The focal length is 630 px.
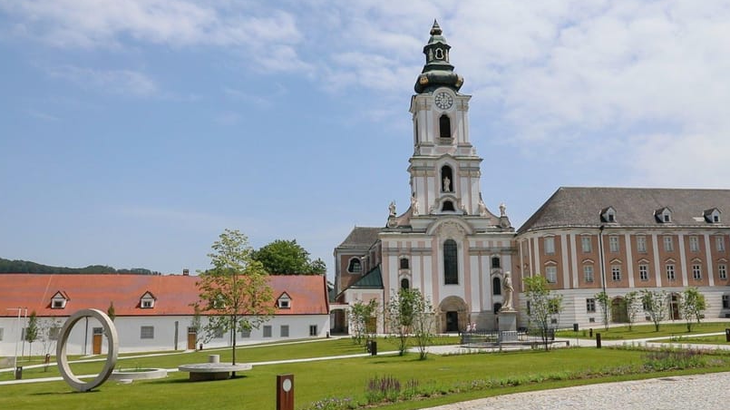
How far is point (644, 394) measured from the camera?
15.2 m

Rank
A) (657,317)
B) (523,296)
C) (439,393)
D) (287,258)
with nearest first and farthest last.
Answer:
1. (439,393)
2. (657,317)
3. (523,296)
4. (287,258)

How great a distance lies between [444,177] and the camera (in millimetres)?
63925

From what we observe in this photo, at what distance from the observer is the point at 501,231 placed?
205 ft

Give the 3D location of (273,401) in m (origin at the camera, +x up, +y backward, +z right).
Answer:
(-5.27, -16.92, -2.45)

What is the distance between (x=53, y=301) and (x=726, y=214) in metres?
62.9

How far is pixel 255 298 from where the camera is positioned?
1248 inches

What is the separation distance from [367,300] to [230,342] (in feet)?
45.3

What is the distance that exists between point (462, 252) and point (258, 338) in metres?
21.2

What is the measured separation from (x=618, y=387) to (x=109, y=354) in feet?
54.3

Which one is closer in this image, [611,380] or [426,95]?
[611,380]

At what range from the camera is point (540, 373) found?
64.8ft

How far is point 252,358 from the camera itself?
36119 mm

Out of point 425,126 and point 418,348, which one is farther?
point 425,126

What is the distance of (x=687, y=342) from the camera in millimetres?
31661

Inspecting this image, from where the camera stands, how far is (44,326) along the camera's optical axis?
51.0m

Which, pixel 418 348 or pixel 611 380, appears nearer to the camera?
pixel 611 380

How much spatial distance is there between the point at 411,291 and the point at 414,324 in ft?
6.95

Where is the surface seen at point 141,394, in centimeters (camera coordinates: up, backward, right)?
(-610, -2047, -722)

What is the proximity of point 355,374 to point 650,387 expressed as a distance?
10.7 meters

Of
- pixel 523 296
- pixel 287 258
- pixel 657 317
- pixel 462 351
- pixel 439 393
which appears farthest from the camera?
pixel 287 258

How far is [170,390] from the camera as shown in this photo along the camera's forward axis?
69.3ft

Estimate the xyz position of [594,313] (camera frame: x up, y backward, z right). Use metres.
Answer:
(-9.81, -56.18, 20.77)
